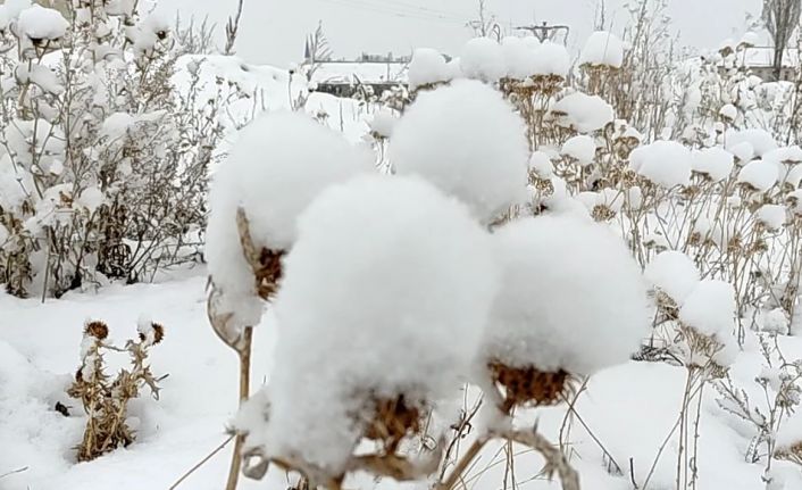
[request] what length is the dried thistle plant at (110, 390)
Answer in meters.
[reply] 0.29 m
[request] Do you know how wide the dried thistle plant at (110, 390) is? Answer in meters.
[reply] 0.17 m
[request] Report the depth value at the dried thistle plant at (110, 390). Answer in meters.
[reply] 2.37 m
